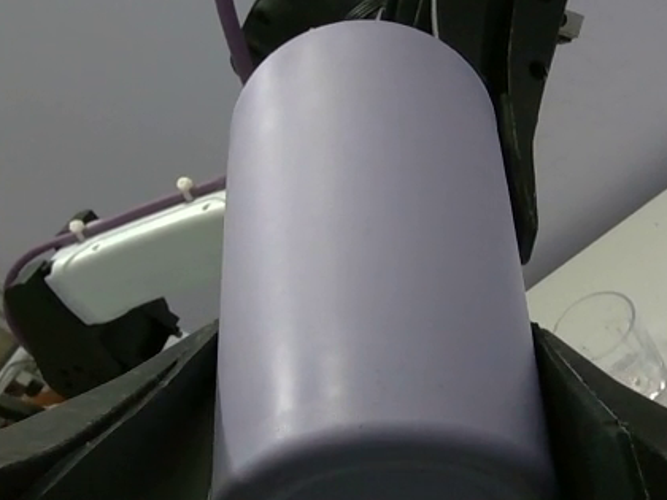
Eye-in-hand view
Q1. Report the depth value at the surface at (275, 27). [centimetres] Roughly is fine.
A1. 30

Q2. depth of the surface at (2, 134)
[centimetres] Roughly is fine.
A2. 73

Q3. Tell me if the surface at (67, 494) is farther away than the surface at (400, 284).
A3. no

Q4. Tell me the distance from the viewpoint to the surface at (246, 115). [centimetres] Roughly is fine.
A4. 16

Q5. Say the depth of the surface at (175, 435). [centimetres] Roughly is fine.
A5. 12

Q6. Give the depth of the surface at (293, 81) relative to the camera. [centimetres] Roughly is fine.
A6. 15

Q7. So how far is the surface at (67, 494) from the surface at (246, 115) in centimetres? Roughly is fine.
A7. 10

